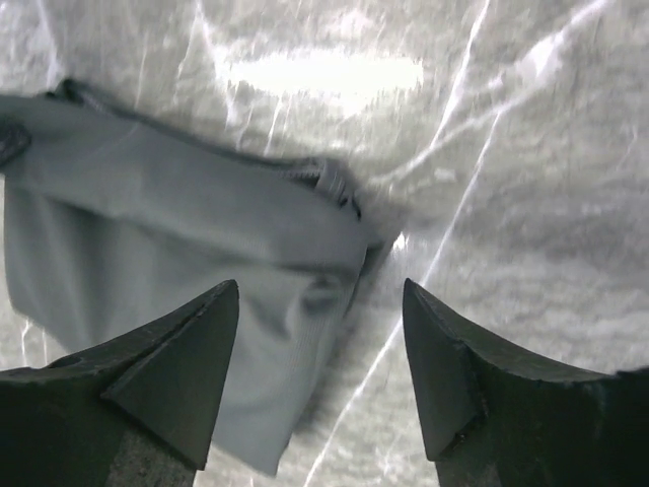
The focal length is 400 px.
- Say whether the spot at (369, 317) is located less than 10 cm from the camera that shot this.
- No
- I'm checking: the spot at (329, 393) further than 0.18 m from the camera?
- Yes
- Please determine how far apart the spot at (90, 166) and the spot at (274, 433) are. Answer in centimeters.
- 17.0 cm
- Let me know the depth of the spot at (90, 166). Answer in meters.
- 0.200 m
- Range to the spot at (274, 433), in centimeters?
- 21.8 cm
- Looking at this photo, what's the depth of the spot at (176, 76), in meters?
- 0.208 m
